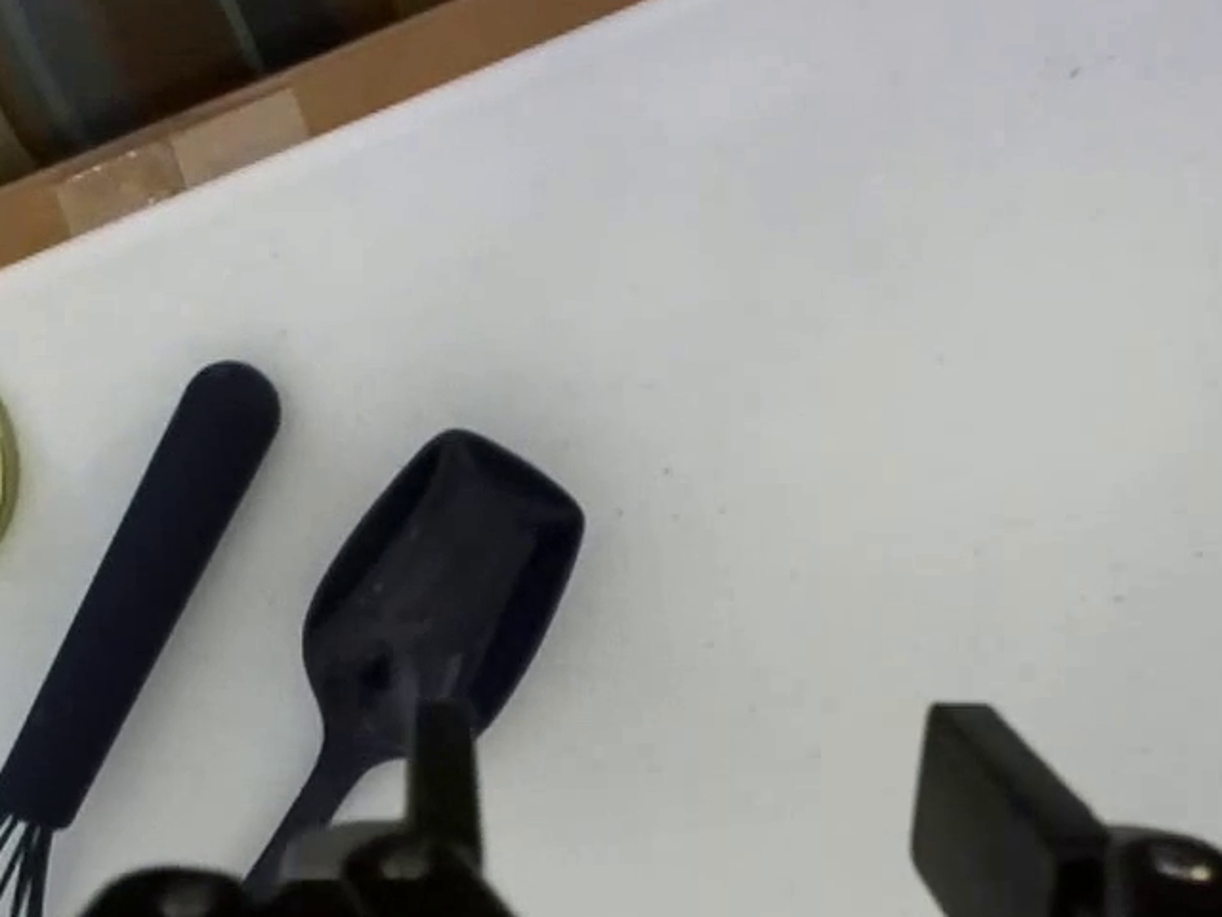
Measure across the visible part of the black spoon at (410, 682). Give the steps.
Actual span ~ 5.3 cm
Endpoints: (306, 620), (486, 727)
Apparent span = sqrt((486 - 306)**2 + (727 - 620)**2) = 209 px
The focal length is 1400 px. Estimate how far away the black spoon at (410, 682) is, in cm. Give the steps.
Distance = focal length * actual span / apparent span = 1400 * 5.3 / 209 = 35.5 cm
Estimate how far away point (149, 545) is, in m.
0.342
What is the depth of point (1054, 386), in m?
0.336
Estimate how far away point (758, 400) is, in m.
0.343
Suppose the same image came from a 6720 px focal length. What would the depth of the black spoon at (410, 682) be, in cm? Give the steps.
Distance = focal length * actual span / apparent span = 6720 * 5.3 / 209 = 170.4 cm
